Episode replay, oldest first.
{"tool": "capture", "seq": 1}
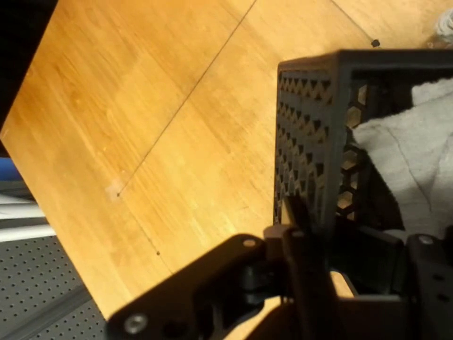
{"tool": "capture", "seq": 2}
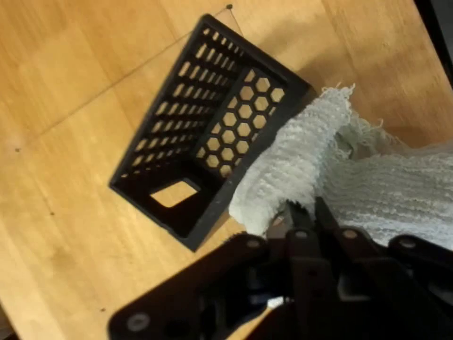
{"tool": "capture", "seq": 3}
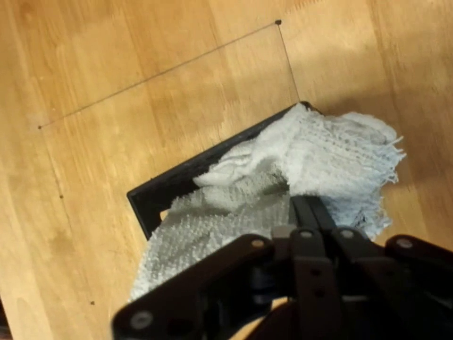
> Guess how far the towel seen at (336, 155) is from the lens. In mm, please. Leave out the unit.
159
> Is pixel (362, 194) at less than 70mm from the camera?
no
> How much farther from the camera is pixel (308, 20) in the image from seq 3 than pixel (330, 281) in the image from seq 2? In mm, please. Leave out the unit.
220
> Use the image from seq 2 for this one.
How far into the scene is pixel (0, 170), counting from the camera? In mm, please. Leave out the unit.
448
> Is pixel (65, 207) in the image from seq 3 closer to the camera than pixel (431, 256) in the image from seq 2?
no
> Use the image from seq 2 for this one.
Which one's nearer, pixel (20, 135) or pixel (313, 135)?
pixel (313, 135)
